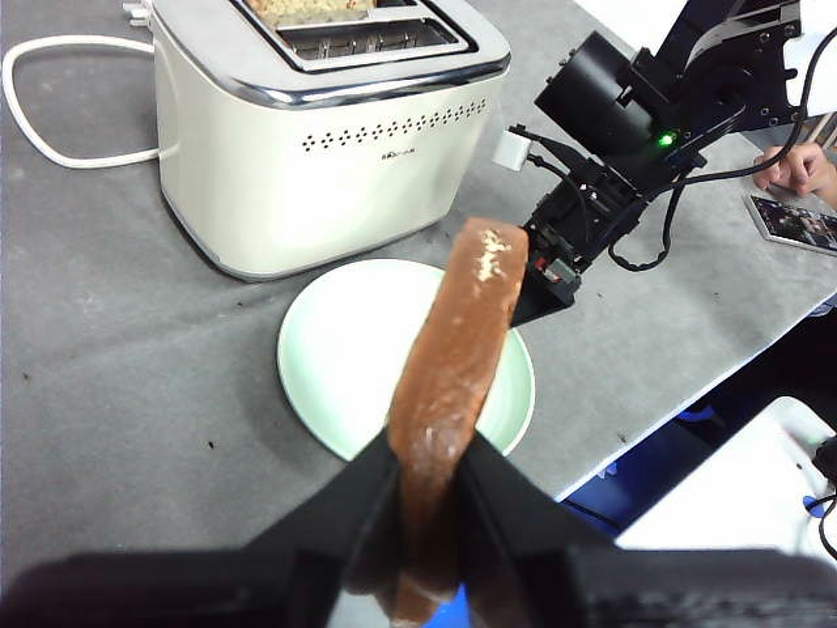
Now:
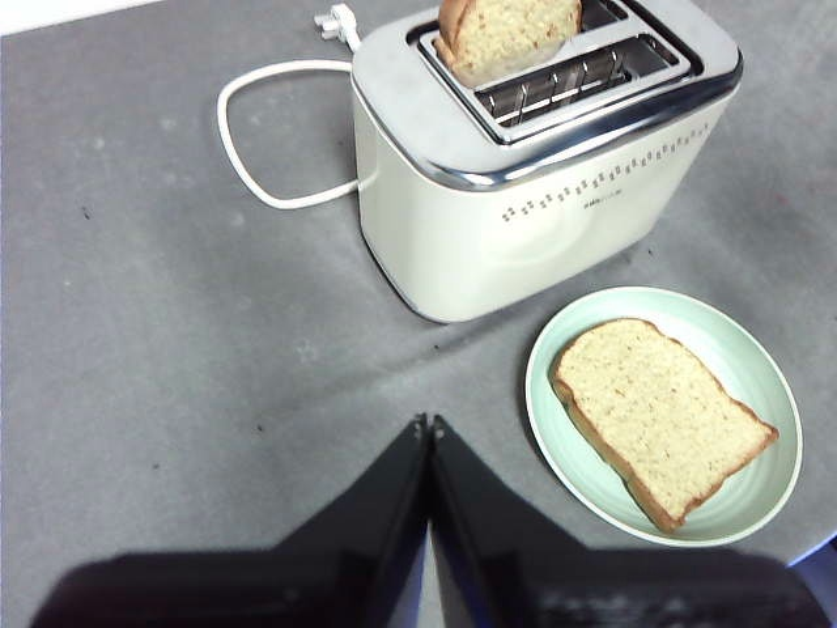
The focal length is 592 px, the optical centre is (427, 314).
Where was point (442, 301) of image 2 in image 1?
[244, 248]
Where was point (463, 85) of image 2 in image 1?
[266, 25]
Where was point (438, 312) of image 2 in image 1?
[241, 261]
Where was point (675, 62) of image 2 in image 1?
[455, 41]
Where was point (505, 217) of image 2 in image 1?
[305, 146]
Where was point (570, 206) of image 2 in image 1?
[368, 152]
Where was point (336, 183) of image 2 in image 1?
[136, 150]
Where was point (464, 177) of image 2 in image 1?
[265, 92]
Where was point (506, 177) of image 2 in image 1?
[305, 98]
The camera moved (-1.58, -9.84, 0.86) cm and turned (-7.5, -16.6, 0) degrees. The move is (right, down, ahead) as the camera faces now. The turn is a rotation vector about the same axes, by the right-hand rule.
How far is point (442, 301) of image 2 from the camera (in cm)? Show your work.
Match in image 1: (244, 248)
Lens distortion: small
With the camera's turn undone = (244, 248) rotated by (7.5, 16.6, 0) degrees = (419, 172)
Shift in y = 172 − 301 = -129 px
Pixels from centre = 172 − 314 = -142 px
Depth = (focal length × move down − pixels from centre × move ahead) / shift = (592 × (-9.84) − (-142) × 0.86) / (-129) = (-5825.28 − (-122.12)) / (-129) = -5703.16 / (-129) = 44.2 cm
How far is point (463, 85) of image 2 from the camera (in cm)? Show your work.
Match in image 1: (266, 25)
Lens distortion: small
With the camera's turn undone = (266, 25) rotated by (7.5, 16.6, 0) degrees = (436, -65)
Shift in y = -65 − 85 = -150 px
Pixels from centre = -65 − 314 = -379 px
Depth = (focal length × move down − pixels from centre × move ahead) / shift = (592 × (-9.84) − (-379) × 0.86) / (-150) = (-5825.28 − (-325.94)) / (-150) = -5499.34 / (-150) = 36.7 cm
